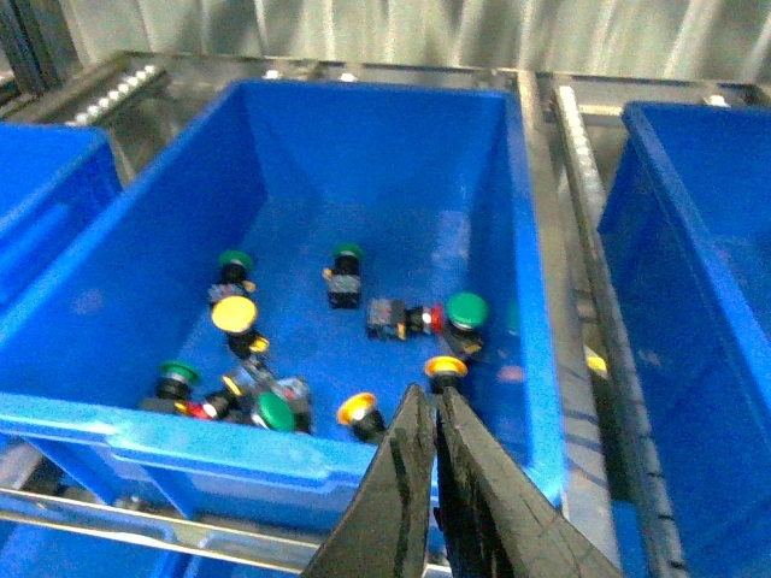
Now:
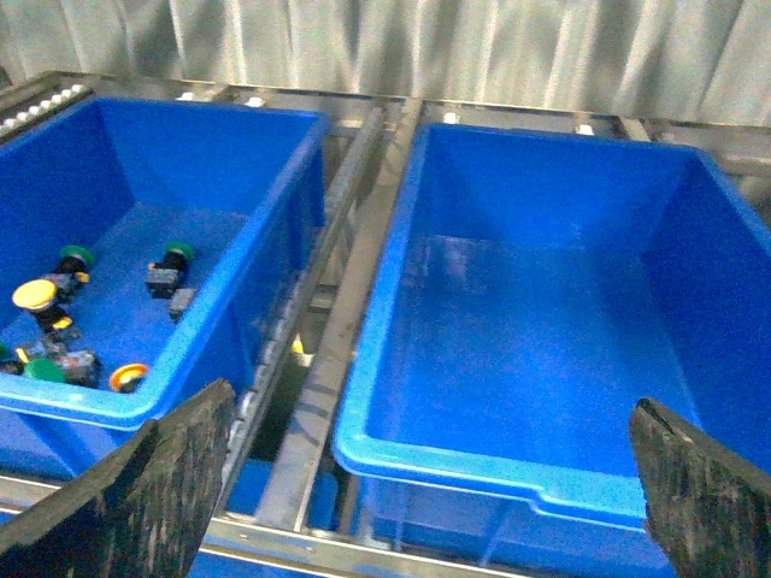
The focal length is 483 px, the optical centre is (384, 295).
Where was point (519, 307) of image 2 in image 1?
hidden
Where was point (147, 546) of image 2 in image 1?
on the gripper
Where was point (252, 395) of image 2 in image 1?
hidden
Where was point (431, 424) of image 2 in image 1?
hidden
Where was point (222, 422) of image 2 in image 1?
on the gripper
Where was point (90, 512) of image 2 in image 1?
on the gripper
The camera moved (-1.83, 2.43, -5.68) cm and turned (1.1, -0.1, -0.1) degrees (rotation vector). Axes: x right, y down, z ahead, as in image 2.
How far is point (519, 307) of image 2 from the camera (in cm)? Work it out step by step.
Match in image 1: hidden, so can't triangulate
Depth: about 61.6 cm
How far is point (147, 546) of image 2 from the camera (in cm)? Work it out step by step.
Match in image 1: it moves with the camera, so can't triangulate
Depth: about 7.0 cm
